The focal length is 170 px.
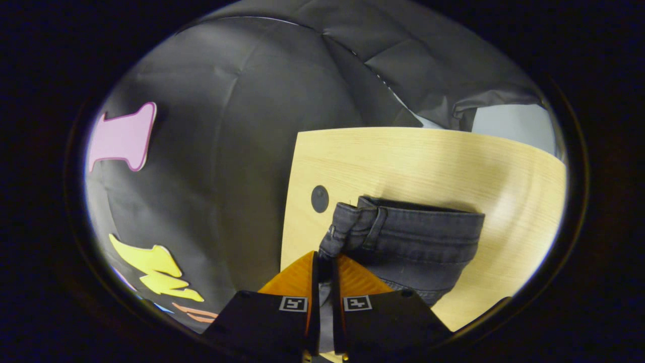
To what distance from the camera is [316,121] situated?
0.420 metres

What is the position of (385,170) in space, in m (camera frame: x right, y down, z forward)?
(0.083, -0.023, 0.203)

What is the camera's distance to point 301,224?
37.3 cm

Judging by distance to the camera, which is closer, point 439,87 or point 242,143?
point 242,143

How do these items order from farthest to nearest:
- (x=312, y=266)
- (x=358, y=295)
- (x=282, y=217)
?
(x=282, y=217) → (x=312, y=266) → (x=358, y=295)

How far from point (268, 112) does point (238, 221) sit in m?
0.329

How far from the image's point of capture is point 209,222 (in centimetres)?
32.3

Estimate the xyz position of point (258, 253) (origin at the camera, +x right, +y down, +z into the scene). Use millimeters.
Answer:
(-200, 238, 431)

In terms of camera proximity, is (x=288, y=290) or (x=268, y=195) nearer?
(x=288, y=290)

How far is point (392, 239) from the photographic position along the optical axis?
137mm

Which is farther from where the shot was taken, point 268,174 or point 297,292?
point 268,174

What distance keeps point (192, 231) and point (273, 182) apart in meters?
0.274

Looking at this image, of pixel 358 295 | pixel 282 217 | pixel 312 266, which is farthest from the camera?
pixel 282 217

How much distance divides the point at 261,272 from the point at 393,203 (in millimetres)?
507

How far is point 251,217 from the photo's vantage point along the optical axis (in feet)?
1.301

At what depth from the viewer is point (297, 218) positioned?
39.0cm

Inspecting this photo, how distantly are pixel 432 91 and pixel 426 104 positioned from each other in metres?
0.103

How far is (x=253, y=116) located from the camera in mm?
337

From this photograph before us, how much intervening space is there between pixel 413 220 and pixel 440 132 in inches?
4.62

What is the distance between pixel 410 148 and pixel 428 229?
0.112m

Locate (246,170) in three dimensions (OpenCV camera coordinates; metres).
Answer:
(-0.190, -0.043, 0.364)

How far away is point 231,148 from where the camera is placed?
0.329m

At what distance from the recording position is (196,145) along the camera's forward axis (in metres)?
0.273
